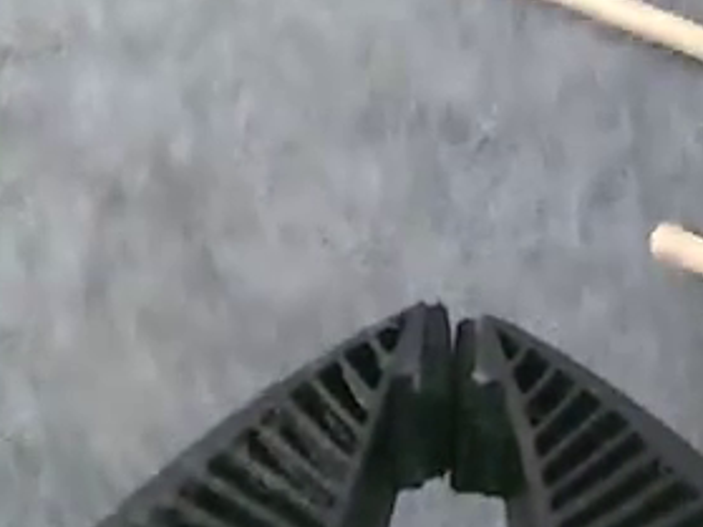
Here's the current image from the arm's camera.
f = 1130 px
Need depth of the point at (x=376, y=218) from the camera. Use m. 0.20 m
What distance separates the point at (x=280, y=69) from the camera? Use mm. 219 mm
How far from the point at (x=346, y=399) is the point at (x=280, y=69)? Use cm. 11 cm
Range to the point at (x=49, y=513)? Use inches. 8 in
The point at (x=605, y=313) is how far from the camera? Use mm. 182 mm
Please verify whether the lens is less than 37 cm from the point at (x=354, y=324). yes
